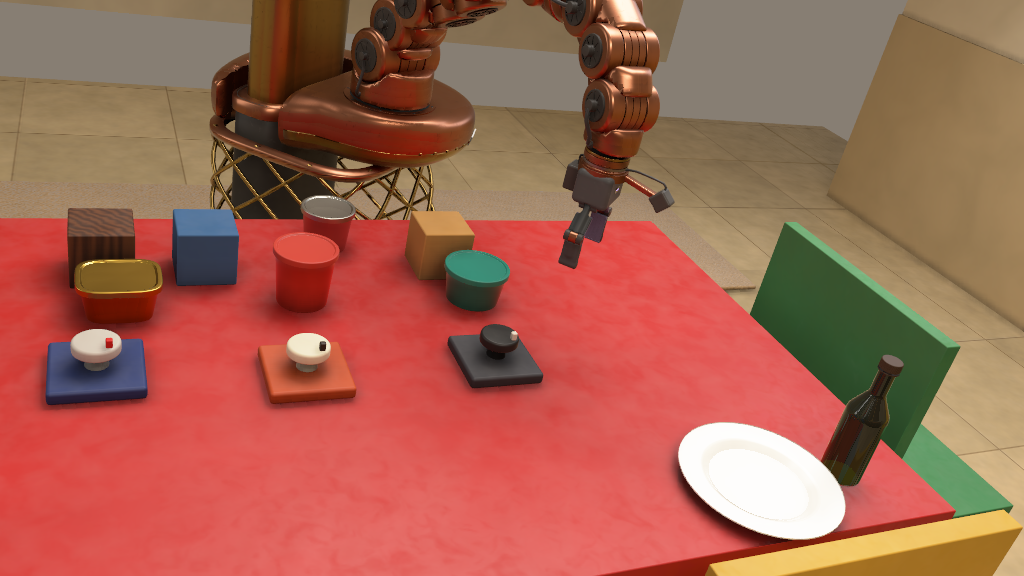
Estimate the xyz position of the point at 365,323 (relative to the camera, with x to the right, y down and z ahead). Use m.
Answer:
(-0.216, 0.052, 1.338)

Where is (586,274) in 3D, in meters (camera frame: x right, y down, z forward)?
(0.132, -0.024, 1.614)

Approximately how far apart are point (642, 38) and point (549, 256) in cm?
55.3

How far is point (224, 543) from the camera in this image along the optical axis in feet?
3.058

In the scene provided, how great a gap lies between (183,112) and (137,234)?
259.4cm

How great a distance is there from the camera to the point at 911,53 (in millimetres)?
4013

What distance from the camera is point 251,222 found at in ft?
5.044

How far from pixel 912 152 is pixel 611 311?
304.6cm

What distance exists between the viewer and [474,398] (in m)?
1.231

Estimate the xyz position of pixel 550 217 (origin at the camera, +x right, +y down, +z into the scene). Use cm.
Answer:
(15.2, -27.8, 357.6)

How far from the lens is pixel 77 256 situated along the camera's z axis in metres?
1.245

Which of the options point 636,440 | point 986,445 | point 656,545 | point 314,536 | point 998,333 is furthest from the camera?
point 998,333

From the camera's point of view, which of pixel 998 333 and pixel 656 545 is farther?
pixel 998 333

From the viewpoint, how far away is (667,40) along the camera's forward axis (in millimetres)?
6163

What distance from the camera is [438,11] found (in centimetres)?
157.5

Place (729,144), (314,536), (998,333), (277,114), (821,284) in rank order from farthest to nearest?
(729,144) → (998,333) → (277,114) → (821,284) → (314,536)

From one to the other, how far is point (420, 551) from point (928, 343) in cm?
90.1

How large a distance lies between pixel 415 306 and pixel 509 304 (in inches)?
6.23

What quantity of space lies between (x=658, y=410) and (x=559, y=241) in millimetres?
507

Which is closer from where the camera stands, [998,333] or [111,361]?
[111,361]

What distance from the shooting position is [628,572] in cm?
101.3

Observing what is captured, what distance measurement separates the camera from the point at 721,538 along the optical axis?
108.6cm

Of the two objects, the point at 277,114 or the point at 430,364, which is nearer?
the point at 430,364
